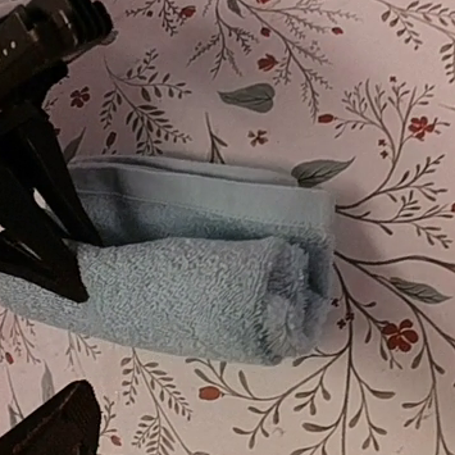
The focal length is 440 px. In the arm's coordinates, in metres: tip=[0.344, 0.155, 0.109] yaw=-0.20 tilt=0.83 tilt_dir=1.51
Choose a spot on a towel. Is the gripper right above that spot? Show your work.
Towel: at (212, 267)
Going straight down, the gripper lands at: (318, 378)
Error right in the image ≈ -0.035 m
Error up in the image ≈ 0.046 m
Image right, in the arm's axes = (cos(yaw), sin(yaw)) = (cos(-0.20), sin(-0.20)) = (0.980, -0.199)
Image up, in the arm's axes = (-sin(yaw), cos(yaw)) = (0.199, 0.980)
Move = error right · image right + error up · image up = -0.035 · (0.980, -0.199) + 0.046 · (0.199, 0.980) = (-0.025, 0.052) m
Goal = tip + move = (0.344, 0.155) + (-0.025, 0.052) = (0.319, 0.207) m
Length of the move = √((-0.025)² + 0.052²) = 0.058 m
Lined up (within 0.02 m)? 0.058 ≥ 0.02, so no
